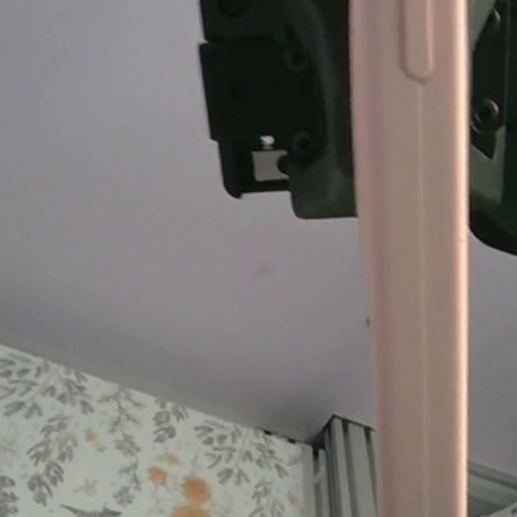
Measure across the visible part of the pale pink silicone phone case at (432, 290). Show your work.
True span ≈ 1.2 cm
Edge pixels: (369, 290), (467, 290)
Apparent span = 467 - 369 = 98 px
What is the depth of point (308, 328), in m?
0.746
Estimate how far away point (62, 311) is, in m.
0.711
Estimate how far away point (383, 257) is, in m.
0.085
